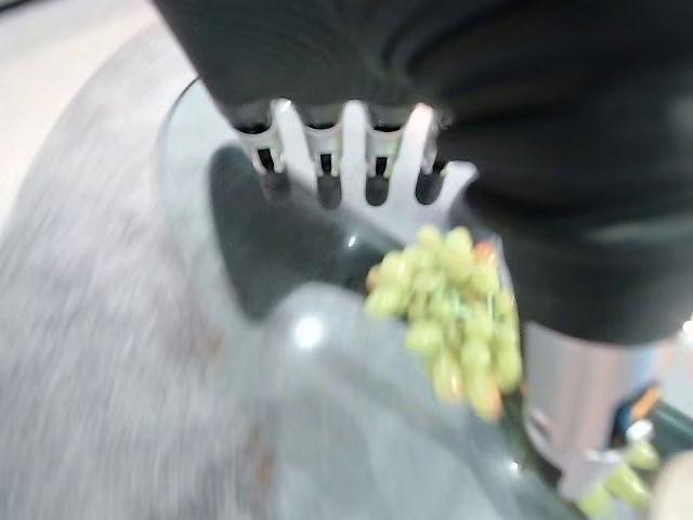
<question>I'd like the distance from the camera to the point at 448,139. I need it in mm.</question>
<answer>61 mm</answer>
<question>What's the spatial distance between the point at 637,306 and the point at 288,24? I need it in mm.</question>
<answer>80 mm</answer>
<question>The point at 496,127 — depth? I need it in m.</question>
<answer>0.053 m</answer>
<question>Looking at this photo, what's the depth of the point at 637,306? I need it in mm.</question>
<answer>58 mm</answer>
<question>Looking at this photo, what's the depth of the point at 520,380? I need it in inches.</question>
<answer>8.3 in</answer>
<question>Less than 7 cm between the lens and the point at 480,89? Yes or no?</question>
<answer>yes</answer>
